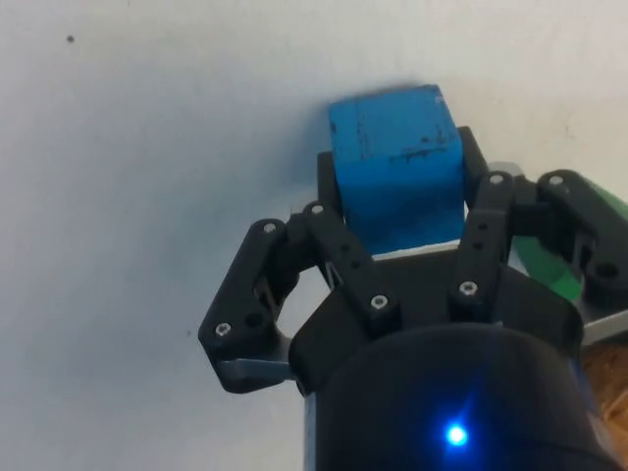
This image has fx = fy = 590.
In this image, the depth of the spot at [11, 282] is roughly 0.33 m.
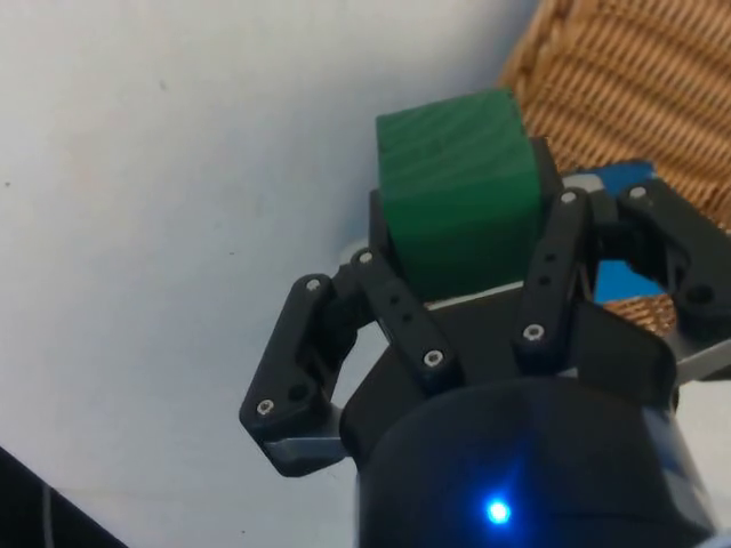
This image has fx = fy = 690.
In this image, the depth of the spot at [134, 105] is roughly 0.36 m.
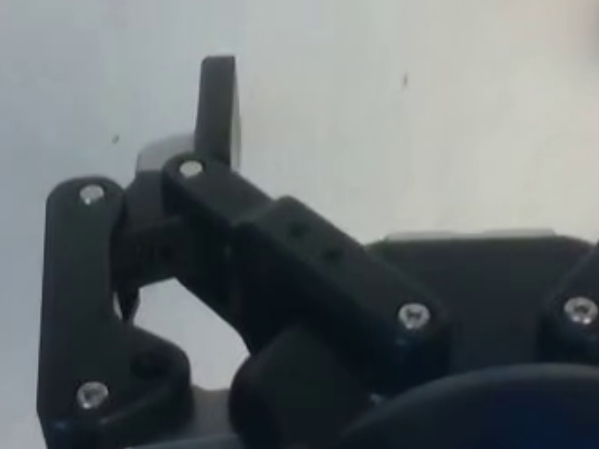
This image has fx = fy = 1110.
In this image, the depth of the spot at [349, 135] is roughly 0.44 m.
